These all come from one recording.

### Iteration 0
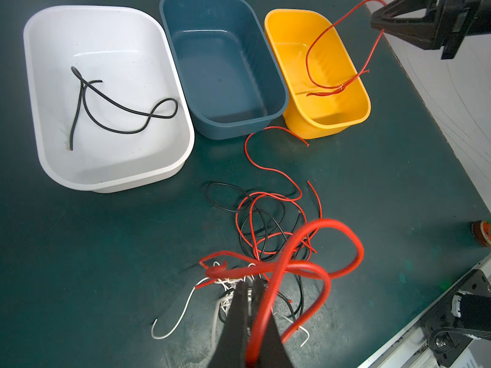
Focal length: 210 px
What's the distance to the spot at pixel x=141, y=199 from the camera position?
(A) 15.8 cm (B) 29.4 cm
B
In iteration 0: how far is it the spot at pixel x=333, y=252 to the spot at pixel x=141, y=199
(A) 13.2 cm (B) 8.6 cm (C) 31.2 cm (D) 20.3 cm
C
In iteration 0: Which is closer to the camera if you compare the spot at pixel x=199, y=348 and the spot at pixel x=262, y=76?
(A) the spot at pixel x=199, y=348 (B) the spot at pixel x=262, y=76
A

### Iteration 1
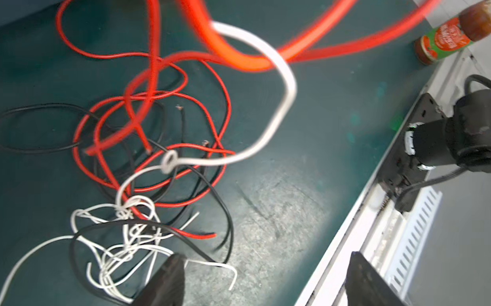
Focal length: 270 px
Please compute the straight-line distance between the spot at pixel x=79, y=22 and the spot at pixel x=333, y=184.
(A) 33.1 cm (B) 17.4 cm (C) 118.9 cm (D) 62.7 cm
A
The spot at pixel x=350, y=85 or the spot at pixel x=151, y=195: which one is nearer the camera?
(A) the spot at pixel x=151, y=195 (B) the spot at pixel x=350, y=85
A
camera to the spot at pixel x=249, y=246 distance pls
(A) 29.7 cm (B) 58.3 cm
A
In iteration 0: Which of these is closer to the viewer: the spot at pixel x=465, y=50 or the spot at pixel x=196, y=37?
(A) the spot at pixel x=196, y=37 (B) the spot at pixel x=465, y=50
A
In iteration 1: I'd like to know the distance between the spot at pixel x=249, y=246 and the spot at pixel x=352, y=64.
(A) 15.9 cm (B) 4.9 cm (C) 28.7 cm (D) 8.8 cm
C

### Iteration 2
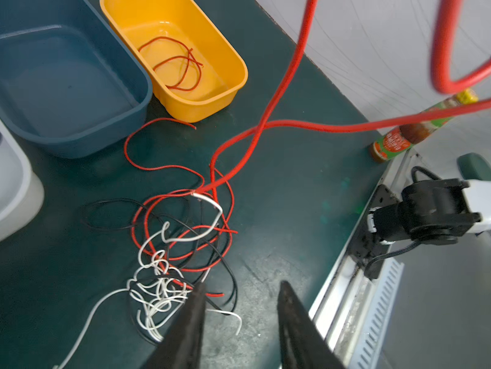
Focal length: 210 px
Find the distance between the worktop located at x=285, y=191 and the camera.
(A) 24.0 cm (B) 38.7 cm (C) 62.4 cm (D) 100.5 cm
B
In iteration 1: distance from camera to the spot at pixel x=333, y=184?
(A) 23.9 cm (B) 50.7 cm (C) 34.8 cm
C

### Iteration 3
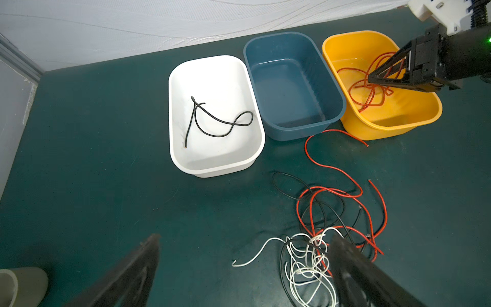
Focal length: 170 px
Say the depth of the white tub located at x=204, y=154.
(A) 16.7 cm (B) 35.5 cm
B
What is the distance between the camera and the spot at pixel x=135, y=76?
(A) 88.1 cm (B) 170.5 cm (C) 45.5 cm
C
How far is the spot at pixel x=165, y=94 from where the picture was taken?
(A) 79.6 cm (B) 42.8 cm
B

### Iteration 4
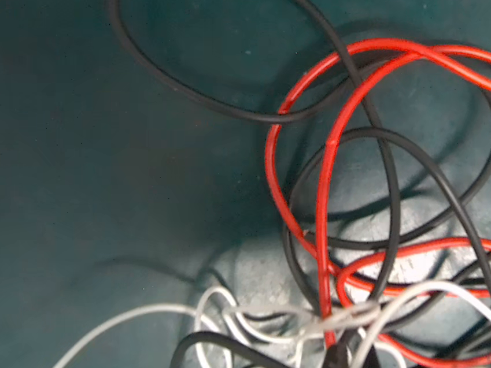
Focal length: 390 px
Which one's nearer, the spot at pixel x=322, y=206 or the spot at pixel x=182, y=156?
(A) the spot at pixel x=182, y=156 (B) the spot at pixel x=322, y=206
B
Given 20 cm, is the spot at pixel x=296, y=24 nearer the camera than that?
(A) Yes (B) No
A
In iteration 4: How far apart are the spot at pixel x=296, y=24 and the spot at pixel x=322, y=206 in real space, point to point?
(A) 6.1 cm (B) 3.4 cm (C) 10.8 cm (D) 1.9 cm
A

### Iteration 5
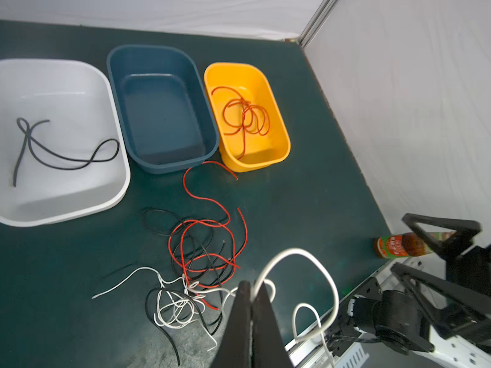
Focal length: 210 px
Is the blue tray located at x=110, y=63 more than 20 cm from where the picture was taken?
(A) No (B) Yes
B
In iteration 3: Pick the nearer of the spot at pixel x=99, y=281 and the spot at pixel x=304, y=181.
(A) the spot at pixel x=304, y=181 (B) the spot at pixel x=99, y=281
B
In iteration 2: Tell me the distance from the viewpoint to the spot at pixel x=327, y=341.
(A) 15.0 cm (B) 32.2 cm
B
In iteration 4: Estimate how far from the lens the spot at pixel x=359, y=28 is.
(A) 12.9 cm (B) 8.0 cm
A
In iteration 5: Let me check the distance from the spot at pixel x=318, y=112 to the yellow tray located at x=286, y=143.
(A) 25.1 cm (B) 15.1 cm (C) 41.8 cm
A
